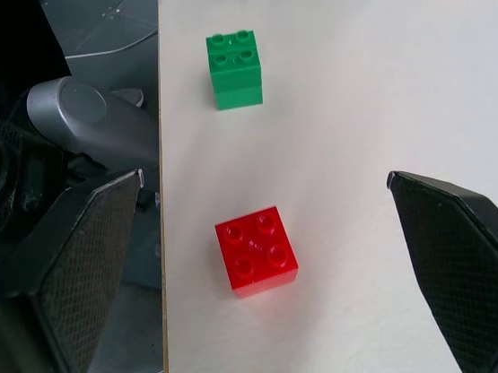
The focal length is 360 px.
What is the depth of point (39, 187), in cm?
30.9
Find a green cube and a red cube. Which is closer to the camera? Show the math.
Green cube: at (233, 55), depth ≈ 21.4 cm
Red cube: at (259, 258), depth ≈ 15.4 cm
Depths: 15.4 < 21.4
Closer to the camera: red cube
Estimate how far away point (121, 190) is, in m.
0.087
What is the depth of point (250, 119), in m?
0.238
